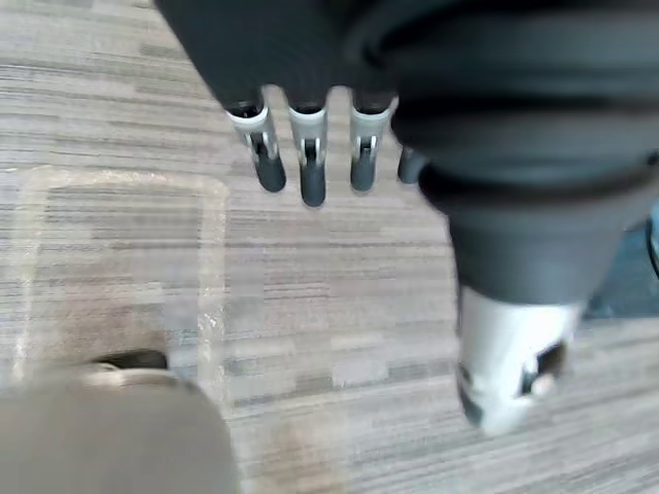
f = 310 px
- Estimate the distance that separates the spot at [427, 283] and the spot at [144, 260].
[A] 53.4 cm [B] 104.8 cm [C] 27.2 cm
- [A] 53.4 cm
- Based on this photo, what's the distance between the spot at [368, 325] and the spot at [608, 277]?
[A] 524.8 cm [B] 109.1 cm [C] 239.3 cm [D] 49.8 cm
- [D] 49.8 cm
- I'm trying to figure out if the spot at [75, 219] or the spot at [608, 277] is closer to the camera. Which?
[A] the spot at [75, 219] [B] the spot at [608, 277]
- [A] the spot at [75, 219]
